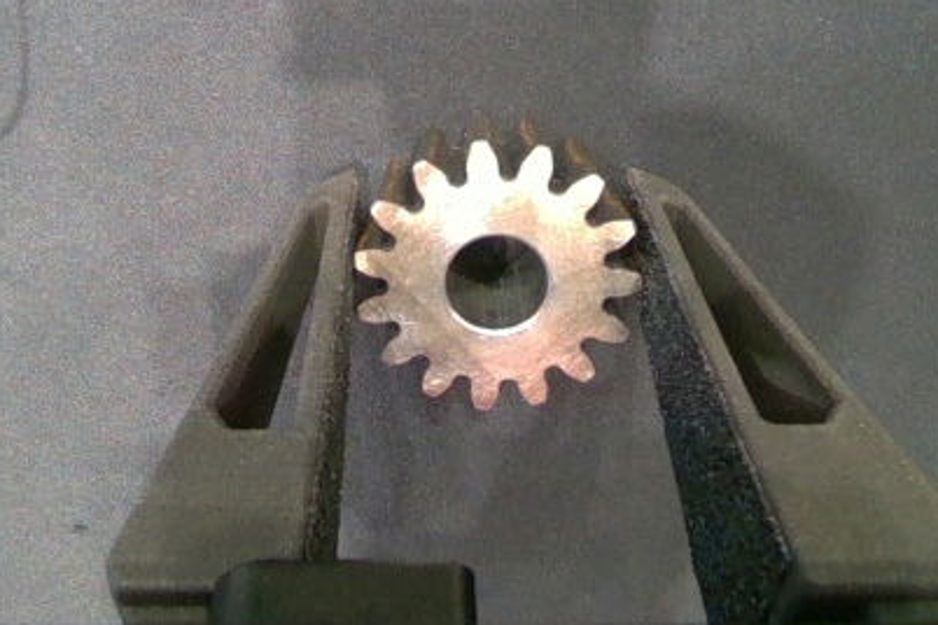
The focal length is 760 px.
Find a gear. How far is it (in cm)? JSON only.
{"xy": [479, 218], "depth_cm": 10.9}
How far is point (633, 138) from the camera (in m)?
0.127
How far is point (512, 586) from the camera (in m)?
0.161
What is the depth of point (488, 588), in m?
0.162
